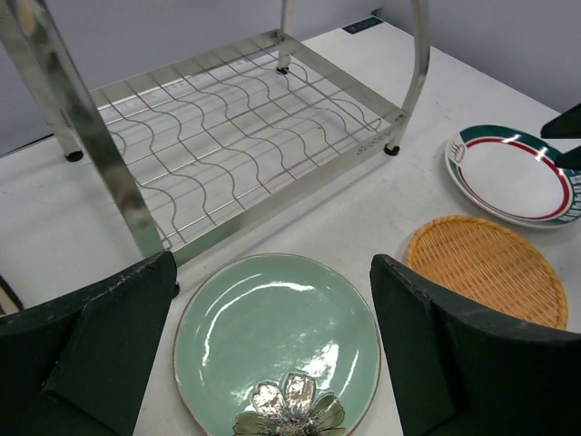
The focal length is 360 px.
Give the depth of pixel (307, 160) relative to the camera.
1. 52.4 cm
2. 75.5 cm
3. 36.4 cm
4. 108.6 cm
1
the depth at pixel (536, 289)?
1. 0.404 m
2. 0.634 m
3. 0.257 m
1
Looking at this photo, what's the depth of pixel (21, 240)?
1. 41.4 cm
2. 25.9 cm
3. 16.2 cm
1
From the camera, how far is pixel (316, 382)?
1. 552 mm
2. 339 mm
2
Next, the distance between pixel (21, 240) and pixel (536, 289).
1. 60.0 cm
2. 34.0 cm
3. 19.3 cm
1
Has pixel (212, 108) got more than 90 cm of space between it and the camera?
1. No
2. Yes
1
